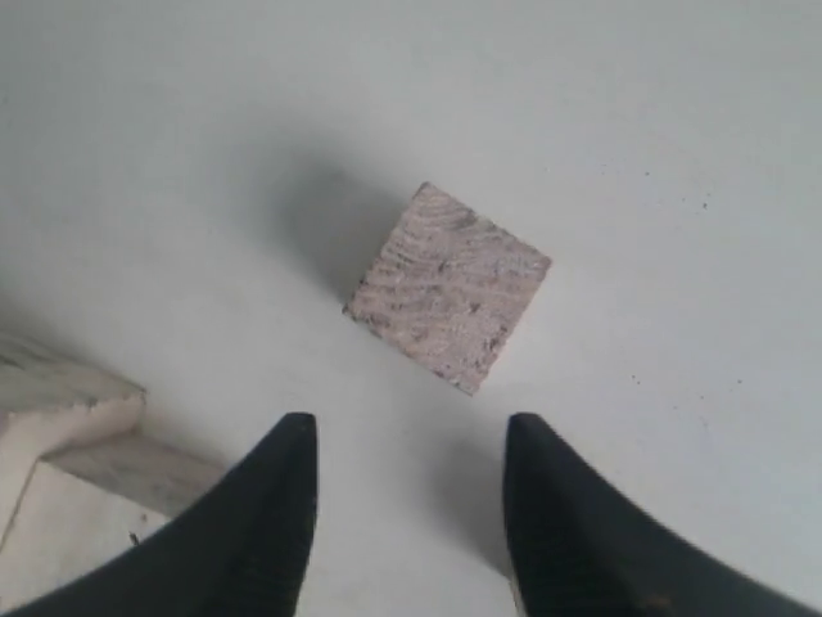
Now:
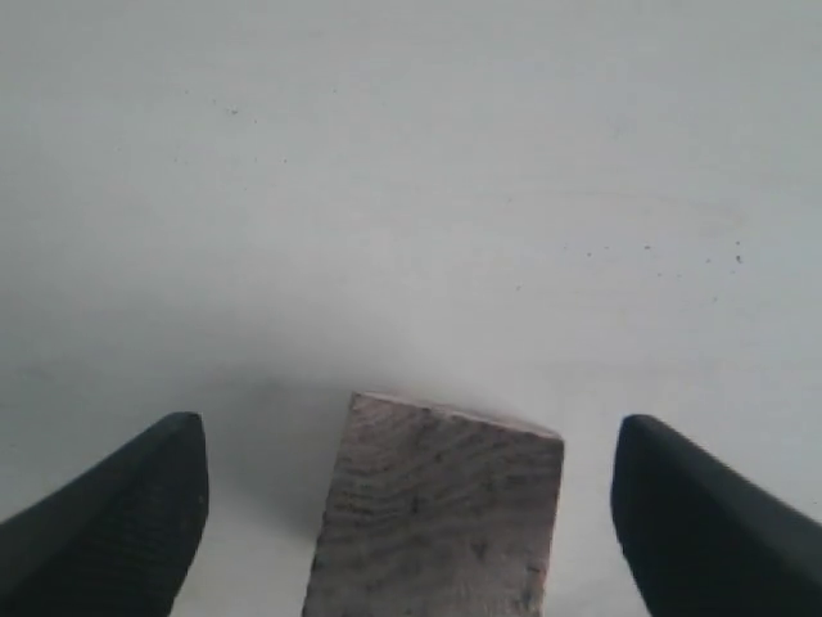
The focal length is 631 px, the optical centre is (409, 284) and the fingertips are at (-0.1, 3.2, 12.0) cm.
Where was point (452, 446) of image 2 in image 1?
[480, 239]
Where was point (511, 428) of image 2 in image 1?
[522, 241]
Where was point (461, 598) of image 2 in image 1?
[452, 331]
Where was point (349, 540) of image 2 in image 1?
[391, 273]
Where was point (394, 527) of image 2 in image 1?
[424, 275]
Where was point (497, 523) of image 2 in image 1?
[491, 295]
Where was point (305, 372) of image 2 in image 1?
[364, 175]
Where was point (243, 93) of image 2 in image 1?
out of view
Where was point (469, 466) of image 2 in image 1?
[486, 255]
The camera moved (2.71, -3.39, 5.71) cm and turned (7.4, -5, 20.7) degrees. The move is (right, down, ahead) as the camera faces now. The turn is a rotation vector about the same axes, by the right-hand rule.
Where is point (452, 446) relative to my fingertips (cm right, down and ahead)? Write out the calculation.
Same point in image 1: (480, 239)
Lens distortion: small
Corrected for the turn = (480, 239) rotated by (-7.4, 5, -20.7) degrees = (529, 286)
Shift in y = 286 - 446 = -160 px
Pixels from centre = 286 - 284 = 2 px
Depth = (focal length * move down - pixels from centre * move ahead) / shift = (631 * (-3.39) - 2 * 5.71) / (-160) = (-2139.09 - 11.42) / (-160) = -2150.51 / (-160) = 13.4 cm
Right of the camera = (x - centre x) * depth / focal length = (452 - 409) * 13.4 / 631 = 0.9 cm
Down from the camera = (y - centre y) * depth / focal length = (446 - 284) * 13.4 / 631 = 3.4 cm
Offset = (right, down, depth) - fingertips = (0.9, 3.4, 13.4) - (-0.1, 3.2, 12.0) = (1.0, 0.2, 1.4) cm
Would the fingertips close on that exact spot? maybe
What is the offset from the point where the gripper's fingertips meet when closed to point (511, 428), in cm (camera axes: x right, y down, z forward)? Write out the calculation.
Same point in image 1: (522, 241)
Lens distortion: small
Corrected for the turn = (522, 241) rotated by (-7.4, 5, -20.7) degrees = (570, 273)
Shift in y = 273 - 428 = -155 px
Pixels from centre = 273 - 284 = -11 px
Depth = (focal length * move down - pixels from centre * move ahead) / shift = (631 * (-3.39) - (-11) * 5.71) / (-155) = (-2139.09 - (-62.81)) / (-155) = -2076.28 / (-155) = 13.4 cm
Right of the camera = (x - centre x) * depth / focal length = (511 - 409) * 13.4 / 631 = 2.2 cm
Down from the camera = (y - centre y) * depth / focal length = (428 - 284) * 13.4 / 631 = 3.1 cm
Offset = (right, down, depth) - fingertips = (2.2, 3.1, 13.4) - (-0.1, 3.2, 12.0) = (2.3, -0.1, 1.4) cm
Would the fingertips close on that exact spot? maybe
